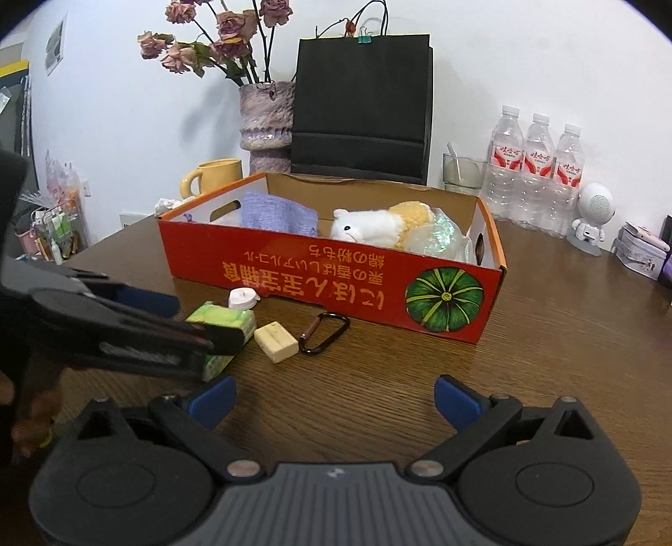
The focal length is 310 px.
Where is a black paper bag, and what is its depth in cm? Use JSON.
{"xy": [360, 109], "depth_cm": 47.3}
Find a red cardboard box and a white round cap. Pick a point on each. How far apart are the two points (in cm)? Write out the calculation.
Red cardboard box: at (332, 282), depth ~ 25.2 cm
White round cap: at (242, 298), depth ~ 27.4 cm
Offset in the image plane ~ 8.2 cm
Depth offset = 27.4 - 25.2 = 2.2 cm
Straight-line distance = sqrt(offset in the image plane**2 + depth offset**2) = sqrt(8.2**2 + 2.2**2) = 8.5 cm
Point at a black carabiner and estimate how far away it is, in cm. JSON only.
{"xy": [324, 333], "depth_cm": 25.2}
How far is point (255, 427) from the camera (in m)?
0.176
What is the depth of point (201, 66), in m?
0.457
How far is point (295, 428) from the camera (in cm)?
17.7
